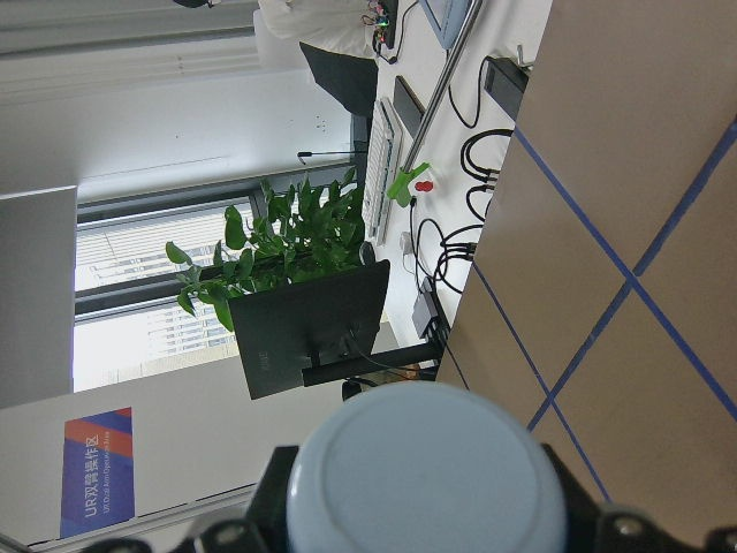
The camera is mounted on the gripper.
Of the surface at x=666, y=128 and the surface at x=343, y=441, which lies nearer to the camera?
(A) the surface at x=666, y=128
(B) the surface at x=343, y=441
B
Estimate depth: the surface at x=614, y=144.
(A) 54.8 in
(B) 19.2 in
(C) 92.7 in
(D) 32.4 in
B
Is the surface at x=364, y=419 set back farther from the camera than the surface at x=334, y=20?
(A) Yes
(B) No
B
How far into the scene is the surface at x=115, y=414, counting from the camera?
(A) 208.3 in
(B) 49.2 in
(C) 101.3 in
C
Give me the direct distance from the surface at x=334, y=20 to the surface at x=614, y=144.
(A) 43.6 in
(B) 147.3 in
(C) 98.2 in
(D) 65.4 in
A
